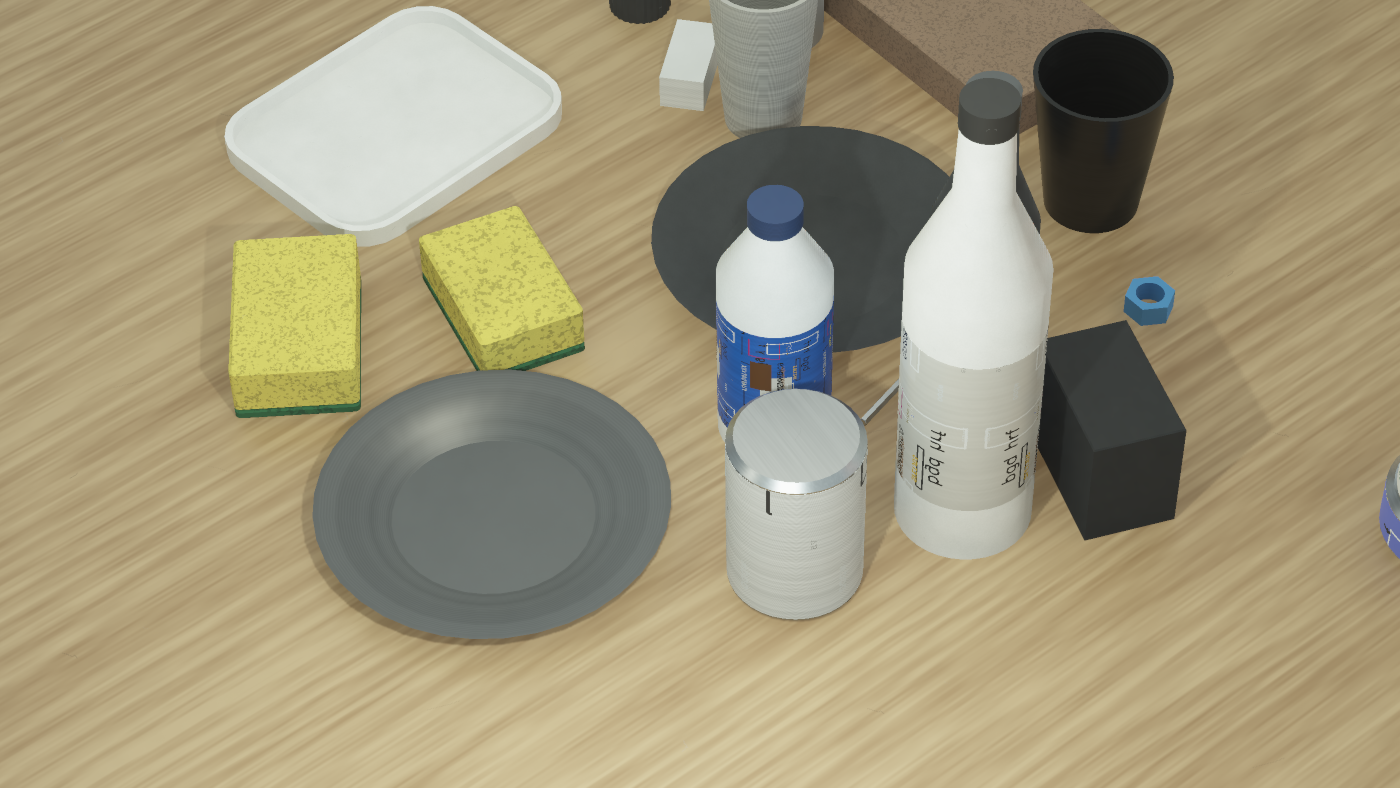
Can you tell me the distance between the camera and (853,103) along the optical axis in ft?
6.777

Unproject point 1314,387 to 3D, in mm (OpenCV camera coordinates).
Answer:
(350, -4, 1895)

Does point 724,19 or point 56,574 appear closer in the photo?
point 56,574

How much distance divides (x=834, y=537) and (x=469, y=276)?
306mm

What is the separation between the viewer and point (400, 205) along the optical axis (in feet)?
6.574

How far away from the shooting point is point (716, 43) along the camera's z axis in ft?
6.565

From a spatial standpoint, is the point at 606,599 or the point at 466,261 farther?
the point at 466,261

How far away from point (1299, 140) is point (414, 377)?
56.5cm

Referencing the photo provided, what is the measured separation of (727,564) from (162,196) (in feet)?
1.508

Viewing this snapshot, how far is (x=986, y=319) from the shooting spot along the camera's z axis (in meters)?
1.675

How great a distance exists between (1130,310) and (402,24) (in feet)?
1.674

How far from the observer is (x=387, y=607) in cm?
177.2

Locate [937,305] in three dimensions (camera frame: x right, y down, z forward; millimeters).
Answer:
(120, -45, 1680)

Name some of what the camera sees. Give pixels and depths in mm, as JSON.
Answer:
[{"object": "bottle", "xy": [772, 306], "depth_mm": 1773}, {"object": "sponge", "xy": [295, 326], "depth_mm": 1887}]

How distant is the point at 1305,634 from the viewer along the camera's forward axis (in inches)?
69.77

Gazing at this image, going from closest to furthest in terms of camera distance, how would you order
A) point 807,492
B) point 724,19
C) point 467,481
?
1. point 807,492
2. point 467,481
3. point 724,19

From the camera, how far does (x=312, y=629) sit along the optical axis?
1.784 metres

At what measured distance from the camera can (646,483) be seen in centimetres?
183.3
